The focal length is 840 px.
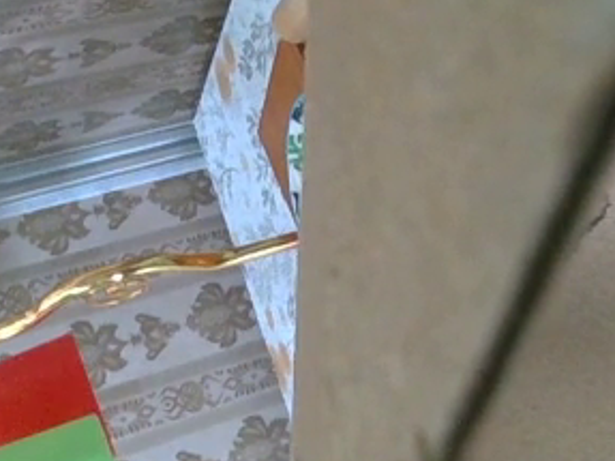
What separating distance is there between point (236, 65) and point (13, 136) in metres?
0.253

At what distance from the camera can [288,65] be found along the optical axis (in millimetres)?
475

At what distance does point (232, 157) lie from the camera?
72.8 centimetres

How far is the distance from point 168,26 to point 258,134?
146 millimetres

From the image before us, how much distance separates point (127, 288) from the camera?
1.451 ft

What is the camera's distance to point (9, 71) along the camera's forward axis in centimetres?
64.5

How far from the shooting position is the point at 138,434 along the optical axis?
0.818 metres

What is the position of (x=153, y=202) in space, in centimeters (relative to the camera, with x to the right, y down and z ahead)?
(-16.3, -3.0, 88.2)

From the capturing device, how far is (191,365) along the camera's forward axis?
849 millimetres

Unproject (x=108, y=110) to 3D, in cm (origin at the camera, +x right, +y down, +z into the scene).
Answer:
(-18.8, -11.3, 78.2)

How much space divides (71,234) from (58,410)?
1.326 ft

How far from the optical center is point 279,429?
85.0 cm

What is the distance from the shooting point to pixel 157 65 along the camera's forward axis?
72.1cm

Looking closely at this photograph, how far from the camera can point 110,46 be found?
0.656 metres

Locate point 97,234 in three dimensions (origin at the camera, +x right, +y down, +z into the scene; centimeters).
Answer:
(-21.6, 0.4, 85.9)

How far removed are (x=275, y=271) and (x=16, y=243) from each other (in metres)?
0.303
